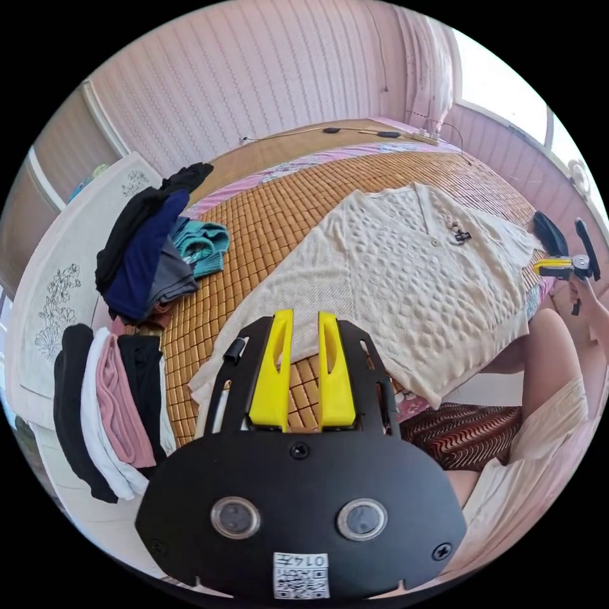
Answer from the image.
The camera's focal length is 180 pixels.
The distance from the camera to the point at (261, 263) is 489 mm.
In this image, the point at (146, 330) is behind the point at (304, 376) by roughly 93 mm.
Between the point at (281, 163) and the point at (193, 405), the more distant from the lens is the point at (281, 163).
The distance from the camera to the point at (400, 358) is 313 mm.
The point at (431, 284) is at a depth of 357 mm.
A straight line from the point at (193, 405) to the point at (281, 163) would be 1159 mm long.
